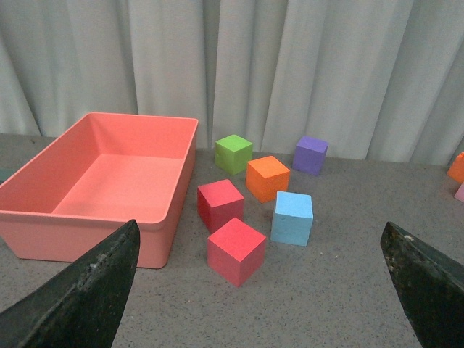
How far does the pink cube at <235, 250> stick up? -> roughly 60 millimeters
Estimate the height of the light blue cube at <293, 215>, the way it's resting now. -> roughly 65 millimeters
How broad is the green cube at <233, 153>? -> roughly 83 millimeters
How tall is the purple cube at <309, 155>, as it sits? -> roughly 64 millimeters
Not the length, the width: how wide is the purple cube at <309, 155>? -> roughly 64 millimeters
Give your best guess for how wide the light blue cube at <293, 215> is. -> roughly 59 millimeters
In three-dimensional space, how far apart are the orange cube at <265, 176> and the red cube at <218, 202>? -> roughly 114 millimeters
